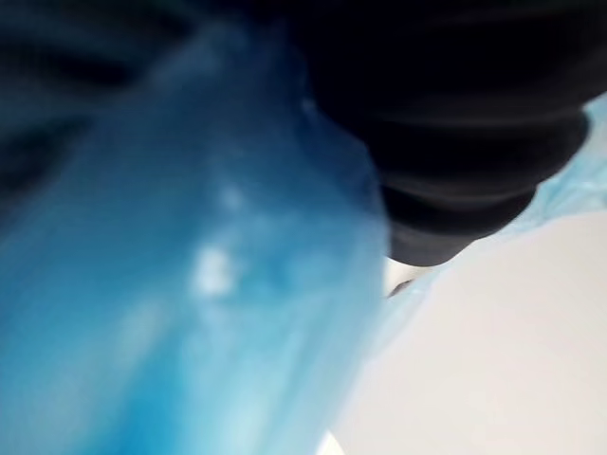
depth reading for the spot at pixel x=308, y=200: 4.0 in
depth reading for the spot at pixel x=44, y=204: 3.0 in
depth reading for the spot at pixel x=154, y=74: 2.7 in
depth reading for the spot at pixel x=540, y=110: 2.0 in
depth reading for the spot at pixel x=120, y=355: 5.1 in
